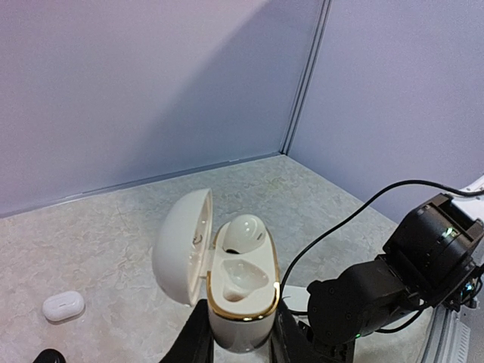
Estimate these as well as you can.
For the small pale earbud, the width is 1.4 cm.
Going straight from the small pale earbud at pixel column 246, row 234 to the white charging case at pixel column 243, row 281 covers 1.8 cm.
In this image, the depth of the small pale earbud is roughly 8.9 cm.
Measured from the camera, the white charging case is 7.6 cm away.
